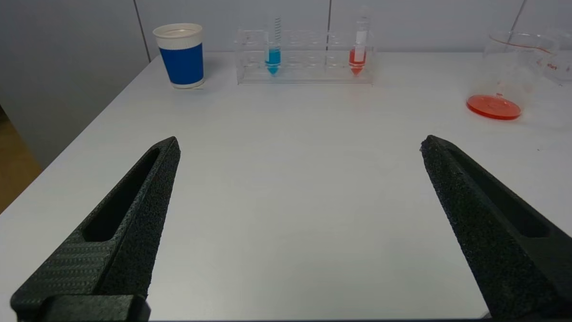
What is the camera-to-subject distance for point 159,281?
25.2 centimetres

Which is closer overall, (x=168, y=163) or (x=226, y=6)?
(x=168, y=163)

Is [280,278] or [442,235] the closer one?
[280,278]

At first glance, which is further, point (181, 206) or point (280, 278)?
point (181, 206)

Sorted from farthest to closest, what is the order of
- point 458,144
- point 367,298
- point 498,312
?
point 458,144 > point 367,298 > point 498,312

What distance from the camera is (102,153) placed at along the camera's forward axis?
38.5cm

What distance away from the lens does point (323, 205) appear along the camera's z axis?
317 mm

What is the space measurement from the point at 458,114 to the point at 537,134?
98 millimetres

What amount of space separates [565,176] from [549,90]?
0.26 meters

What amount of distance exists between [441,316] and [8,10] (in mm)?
934

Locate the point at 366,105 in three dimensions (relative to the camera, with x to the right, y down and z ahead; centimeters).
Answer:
(12.6, -8.7, 48.3)

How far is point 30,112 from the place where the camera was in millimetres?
830

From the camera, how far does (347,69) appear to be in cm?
53.8

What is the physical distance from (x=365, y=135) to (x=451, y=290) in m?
0.22

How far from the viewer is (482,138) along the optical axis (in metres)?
0.41

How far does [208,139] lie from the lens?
1.344 feet

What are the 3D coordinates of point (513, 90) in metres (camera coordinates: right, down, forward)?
(0.318, -0.099, 0.433)

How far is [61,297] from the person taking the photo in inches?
2.37

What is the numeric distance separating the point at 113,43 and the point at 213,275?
2.158ft

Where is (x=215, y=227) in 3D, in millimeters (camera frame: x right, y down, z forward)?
(-67, 64, 295)

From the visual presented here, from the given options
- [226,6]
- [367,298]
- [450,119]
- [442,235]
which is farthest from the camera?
[226,6]

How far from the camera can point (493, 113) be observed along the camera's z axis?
0.45 meters

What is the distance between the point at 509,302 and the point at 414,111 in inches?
16.96
